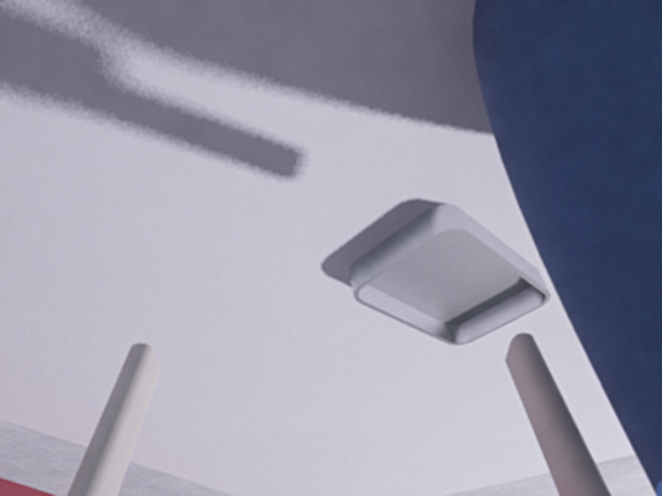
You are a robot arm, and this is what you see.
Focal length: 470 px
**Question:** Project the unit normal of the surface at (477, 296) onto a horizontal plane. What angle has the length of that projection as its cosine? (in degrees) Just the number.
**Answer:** 90

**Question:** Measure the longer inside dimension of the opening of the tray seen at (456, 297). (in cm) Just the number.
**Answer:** 6.0

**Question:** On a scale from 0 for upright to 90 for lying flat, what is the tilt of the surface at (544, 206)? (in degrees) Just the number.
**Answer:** 2

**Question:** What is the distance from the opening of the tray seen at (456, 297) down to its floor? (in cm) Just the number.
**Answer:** 0.8

